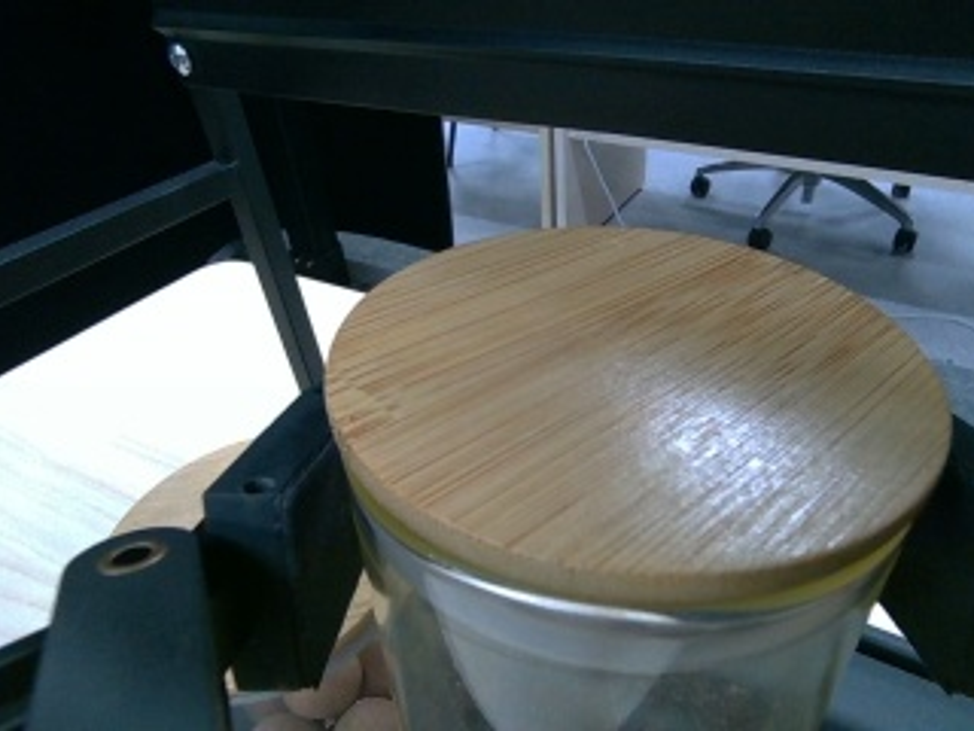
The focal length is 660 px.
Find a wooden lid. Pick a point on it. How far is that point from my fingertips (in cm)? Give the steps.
Where the fingertips would meet: pixel (592, 417), depth ≈ 11.2 cm
Wooden lid: pixel (643, 418), depth ≈ 7.0 cm
Ahead = object depth - fingertip depth = 7.0 - 11.2 = -4.2 cm
Right of the fingertips ≈ 0.2 cm
Down from the fingertips ≈ -0.3 cm
Distance = sqrt(ahead^2 + right^2 + down^2) = sqrt((-4.2)^2 + 0.2^2 + (-0.3)^2) = 4.2 cm
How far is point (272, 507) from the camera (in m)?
0.068
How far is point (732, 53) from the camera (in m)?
0.129
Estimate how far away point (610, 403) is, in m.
0.072
